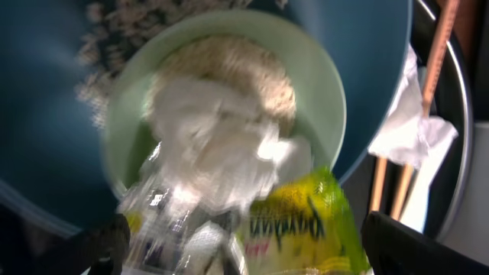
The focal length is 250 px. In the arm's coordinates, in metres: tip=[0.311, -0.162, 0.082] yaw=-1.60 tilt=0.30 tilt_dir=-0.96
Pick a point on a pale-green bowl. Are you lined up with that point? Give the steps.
Pale-green bowl: at (306, 60)
Going straight down, the gripper lands at: (222, 171)
Offset right in the picture ≈ 0.042 m
Offset up in the picture ≈ 0.062 m
Picture right, in the arm's axes = (cos(yaw), sin(yaw)) = (cos(-1.60), sin(-1.60)) = (-0.029, -1.000)
Picture up, in the arm's axes = (-sin(yaw), cos(yaw)) = (1.000, -0.029)
Move = offset right * picture right + offset up * picture up = 0.042 * (-0.029, -1.000) + 0.062 * (1.000, -0.029) = (0.061, -0.044) m
Target = tip + move = (0.311, -0.162) + (0.061, -0.044) = (0.372, -0.206) m
Length of the move = sqrt(0.061^2 + (-0.044)^2) = 0.075 m
Lined up (within 0.02 m)? 0.075 >= 0.02, so no
